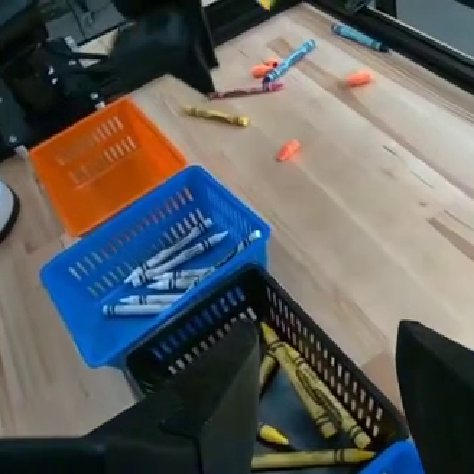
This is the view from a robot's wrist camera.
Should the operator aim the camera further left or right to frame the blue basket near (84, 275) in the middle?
Left
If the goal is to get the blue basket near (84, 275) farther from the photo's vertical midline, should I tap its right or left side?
Right
